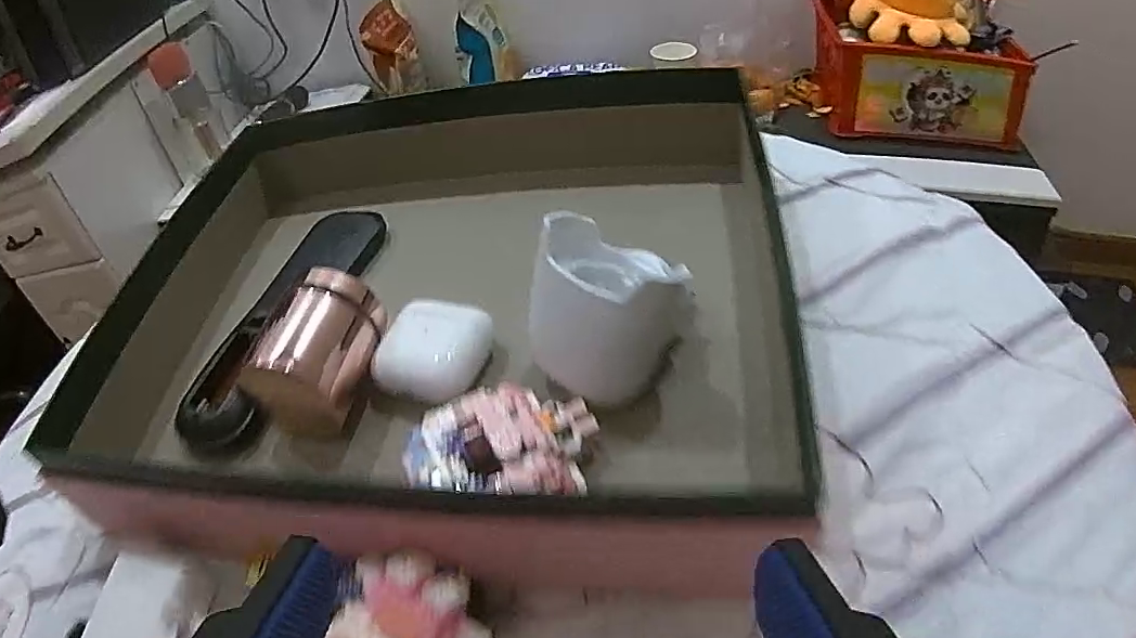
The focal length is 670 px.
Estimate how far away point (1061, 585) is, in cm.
16.1
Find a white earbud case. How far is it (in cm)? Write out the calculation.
Location: (434, 347)
Edge pixels: (383, 338), (488, 365)
Span in the image = √((488 − 383)² + (365 − 338)²) = 108 px
True span ≈ 4.2 cm
Depth = focal length × true span / span in the image = 670 × 4.2 / 108 = 26.1 cm
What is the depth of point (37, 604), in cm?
22.2
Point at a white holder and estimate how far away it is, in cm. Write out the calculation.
Location: (604, 314)
Edge pixels: (532, 280), (669, 351)
Span in the image = √((669 − 532)² + (351 − 280)²) = 154 px
True span ≈ 5.2 cm
Depth = focal length × true span / span in the image = 670 × 5.2 / 154 = 22.6 cm
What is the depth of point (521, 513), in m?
0.17
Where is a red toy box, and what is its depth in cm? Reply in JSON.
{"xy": [924, 82], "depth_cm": 78.9}
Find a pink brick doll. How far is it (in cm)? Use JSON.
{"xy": [521, 440], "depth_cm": 20.8}
